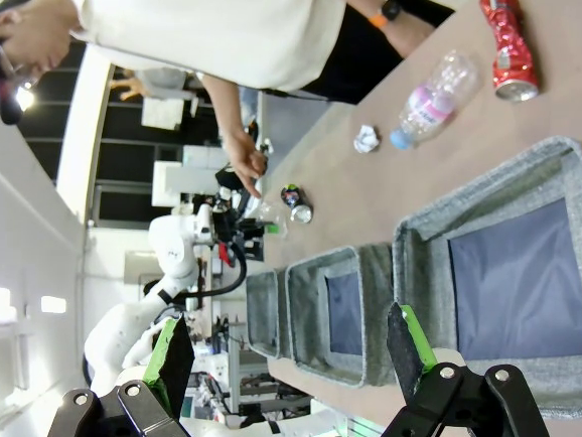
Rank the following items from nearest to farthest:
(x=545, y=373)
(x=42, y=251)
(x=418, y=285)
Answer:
(x=545, y=373), (x=418, y=285), (x=42, y=251)

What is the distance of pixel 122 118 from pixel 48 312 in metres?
3.21

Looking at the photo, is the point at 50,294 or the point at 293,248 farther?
the point at 50,294

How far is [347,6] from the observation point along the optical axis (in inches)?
24.20

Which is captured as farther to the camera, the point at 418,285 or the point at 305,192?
the point at 305,192

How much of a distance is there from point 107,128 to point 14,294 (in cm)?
334.6

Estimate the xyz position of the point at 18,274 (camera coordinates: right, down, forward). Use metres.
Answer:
(-2.357, 0.479, 2.555)

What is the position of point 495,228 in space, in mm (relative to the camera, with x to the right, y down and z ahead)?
(236, 10, 380)

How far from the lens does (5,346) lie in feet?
7.03

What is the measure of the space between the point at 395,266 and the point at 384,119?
28.2 cm

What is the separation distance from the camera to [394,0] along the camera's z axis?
0.56m

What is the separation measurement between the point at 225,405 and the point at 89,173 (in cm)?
408.6

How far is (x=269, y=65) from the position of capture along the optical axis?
2.212ft

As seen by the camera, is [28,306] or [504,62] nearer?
[504,62]

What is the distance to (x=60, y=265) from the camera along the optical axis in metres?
3.75

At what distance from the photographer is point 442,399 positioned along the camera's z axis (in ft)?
0.28

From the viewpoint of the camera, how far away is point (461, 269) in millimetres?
427

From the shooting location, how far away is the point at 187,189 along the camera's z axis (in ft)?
15.38

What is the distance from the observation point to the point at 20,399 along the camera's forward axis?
2.23 metres

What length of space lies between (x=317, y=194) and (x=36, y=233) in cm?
332.6

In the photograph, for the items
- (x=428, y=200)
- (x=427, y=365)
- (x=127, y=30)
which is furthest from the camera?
(x=127, y=30)

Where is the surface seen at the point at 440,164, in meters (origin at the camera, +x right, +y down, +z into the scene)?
(0.209, -0.075, 0.484)

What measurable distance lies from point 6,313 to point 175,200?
2.93 metres
